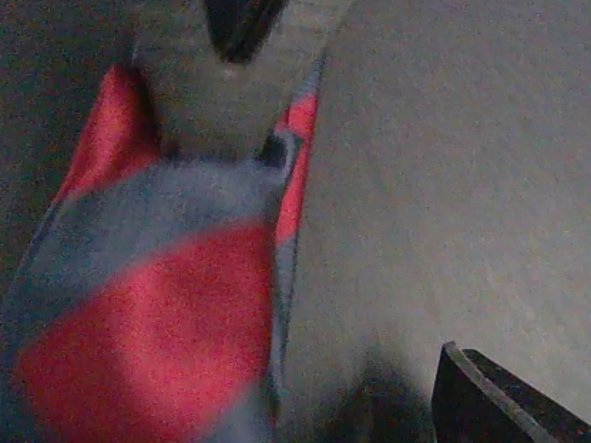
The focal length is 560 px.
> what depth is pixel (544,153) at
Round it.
From the lens, pixel (544,153) is about 13 cm away.
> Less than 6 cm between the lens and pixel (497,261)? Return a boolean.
false
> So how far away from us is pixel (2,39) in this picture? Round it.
Pixel (2,39) is at a depth of 12 cm.
